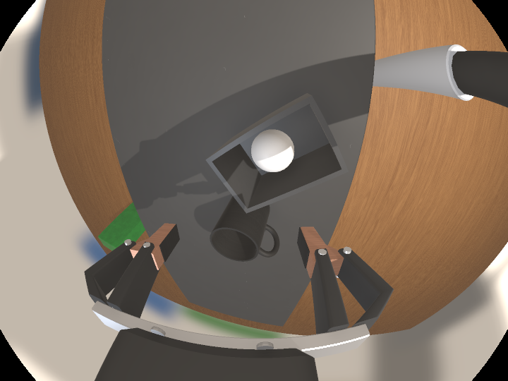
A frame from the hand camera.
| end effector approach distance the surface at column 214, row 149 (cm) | 18.8 |
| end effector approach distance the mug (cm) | 11.3 |
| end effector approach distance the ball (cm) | 10.6 |
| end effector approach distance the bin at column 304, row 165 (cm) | 12.0 |
